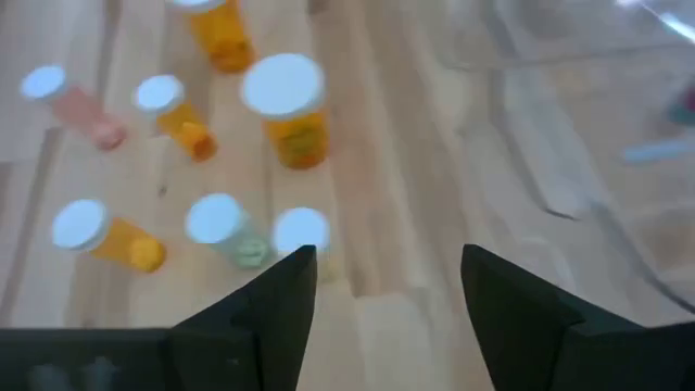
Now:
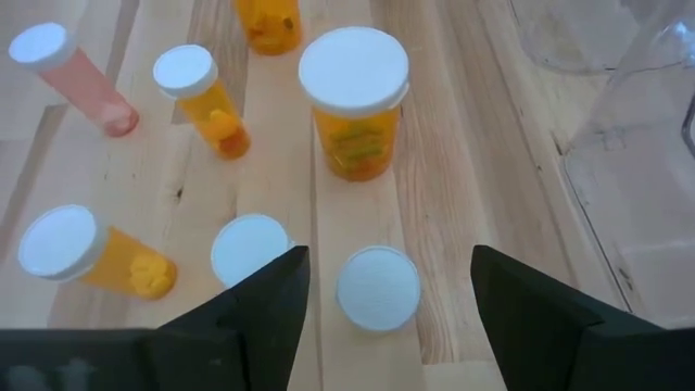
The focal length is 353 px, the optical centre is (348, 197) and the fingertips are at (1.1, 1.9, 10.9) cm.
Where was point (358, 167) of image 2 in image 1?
[302, 158]
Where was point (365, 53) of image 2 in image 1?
[290, 73]
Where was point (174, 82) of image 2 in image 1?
[152, 103]
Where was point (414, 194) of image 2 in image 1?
[347, 175]
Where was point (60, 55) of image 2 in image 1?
[59, 90]
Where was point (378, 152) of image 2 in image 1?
[316, 145]
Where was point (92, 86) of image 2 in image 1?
[86, 112]
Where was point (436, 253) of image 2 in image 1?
[363, 218]
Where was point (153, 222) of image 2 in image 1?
[146, 213]
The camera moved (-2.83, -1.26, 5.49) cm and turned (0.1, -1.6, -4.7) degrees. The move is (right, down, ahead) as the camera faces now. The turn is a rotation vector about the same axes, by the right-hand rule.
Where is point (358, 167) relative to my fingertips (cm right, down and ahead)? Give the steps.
In image 1: (302, 158)
Lens distortion: small
Corrected for the turn = (302, 158) rotated by (-0.1, 1.6, 4.7) degrees = (315, 156)
Disparity in x = 315 - 358 = -43 px
Pixels from centre = 315 - 348 = -33 px
Depth = (focal length * move right - pixels from centre * move ahead) / disparity = (353 * (-2.83) - (-33) * 5.49) / (-43) = (-998.99 - (-181.17)) / (-43) = -817.82 / (-43) = 19.0 cm
Right of the camera = (x - centre x) * depth / focal length = (358 - 348) * 19.0 / 353 = 0.5 cm
Down from the camera = (y - centre y) * depth / focal length = (167 - 197) * 19.0 / 353 = -1.6 cm
Offset = (right, down, depth) - fingertips = (0.5, -1.6, 19.0) - (1.1, 1.9, 10.9) = (-0.6, -3.5, 8.1) cm
Between the fingers? no
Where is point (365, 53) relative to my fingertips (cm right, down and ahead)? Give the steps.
In image 1: (290, 73)
Lens distortion: small
Corrected for the turn = (290, 73) rotated by (-0.1, 1.6, 4.7) degrees = (310, 70)
Disparity in x = 310 - 365 = -55 px
Pixels from centre = 310 - 348 = -38 px
Depth = (focal length * move right - pixels from centre * move ahead) / disparity = (353 * (-2.83) - (-38) * 5.49) / (-55) = (-998.99 - (-208.62)) / (-55) = -790.37 / (-55) = 14.4 cm
Right of the camera = (x - centre x) * depth / focal length = (365 - 348) * 14.4 / 353 = 0.7 cm
Down from the camera = (y - centre y) * depth / focal length = (53 - 197) * 14.4 / 353 = -5.9 cm
Offset = (right, down, depth) - fingertips = (0.7, -5.9, 14.4) - (1.1, 1.9, 10.9) = (-0.4, -7.8, 3.5) cm
Between the fingers? no
